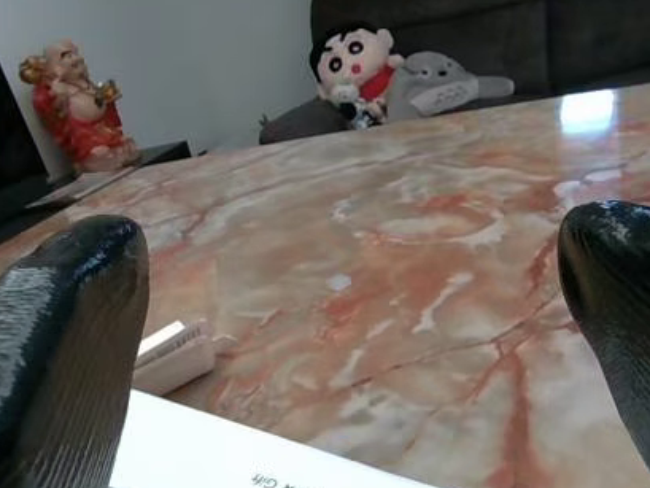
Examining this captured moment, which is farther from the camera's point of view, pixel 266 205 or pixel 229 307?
pixel 266 205

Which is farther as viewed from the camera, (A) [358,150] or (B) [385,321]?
(A) [358,150]

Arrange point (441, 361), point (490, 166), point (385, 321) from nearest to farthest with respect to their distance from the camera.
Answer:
point (441, 361)
point (385, 321)
point (490, 166)

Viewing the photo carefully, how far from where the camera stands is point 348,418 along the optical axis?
1.073 feet

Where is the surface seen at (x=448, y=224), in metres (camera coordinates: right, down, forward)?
(0.100, -0.015, 0.532)

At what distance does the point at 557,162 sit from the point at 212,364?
382 millimetres

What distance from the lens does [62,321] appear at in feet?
0.214

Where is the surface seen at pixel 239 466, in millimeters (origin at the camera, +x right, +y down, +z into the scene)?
(-34, 88, 247)

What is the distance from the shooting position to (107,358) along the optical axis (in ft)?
0.261

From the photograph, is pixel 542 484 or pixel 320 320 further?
pixel 320 320

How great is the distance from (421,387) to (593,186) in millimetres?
283

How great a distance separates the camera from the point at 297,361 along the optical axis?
391mm

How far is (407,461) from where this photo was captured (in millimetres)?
289

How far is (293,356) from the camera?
396 mm

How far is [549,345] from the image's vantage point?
1.132ft

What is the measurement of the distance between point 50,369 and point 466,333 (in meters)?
0.334

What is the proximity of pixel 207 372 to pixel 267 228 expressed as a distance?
255mm

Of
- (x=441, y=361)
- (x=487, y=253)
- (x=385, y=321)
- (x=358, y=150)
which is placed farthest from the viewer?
(x=358, y=150)

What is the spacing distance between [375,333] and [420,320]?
0.029m

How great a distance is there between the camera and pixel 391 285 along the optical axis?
1.486ft

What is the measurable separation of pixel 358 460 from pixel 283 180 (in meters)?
0.526

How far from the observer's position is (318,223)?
0.615 m

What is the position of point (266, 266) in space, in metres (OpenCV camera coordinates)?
(-0.051, 0.019, 0.546)
